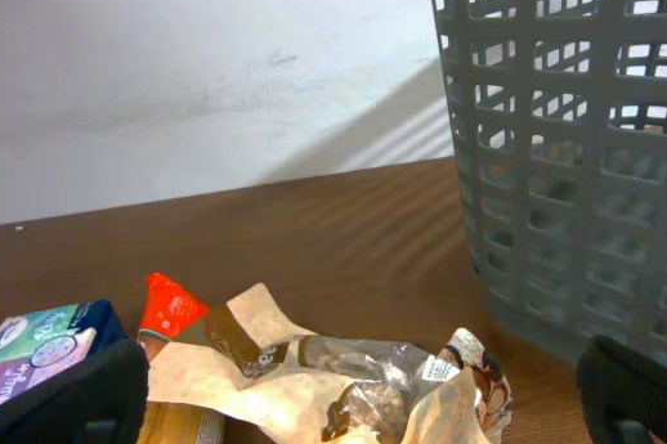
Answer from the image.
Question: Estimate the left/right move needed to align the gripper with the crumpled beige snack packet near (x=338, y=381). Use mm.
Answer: left 22

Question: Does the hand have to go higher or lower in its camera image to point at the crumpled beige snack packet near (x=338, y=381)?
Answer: down

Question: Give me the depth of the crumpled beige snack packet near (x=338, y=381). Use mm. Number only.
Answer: 239

